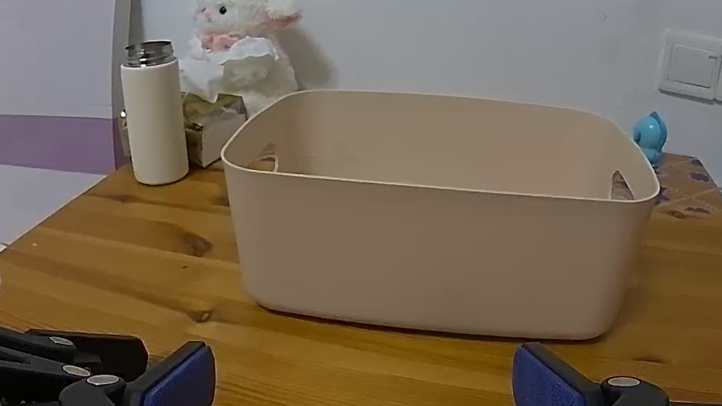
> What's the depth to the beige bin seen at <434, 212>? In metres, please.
Close to 0.352 metres.
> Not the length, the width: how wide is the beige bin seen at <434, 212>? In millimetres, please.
I'd put it at 272 millimetres.
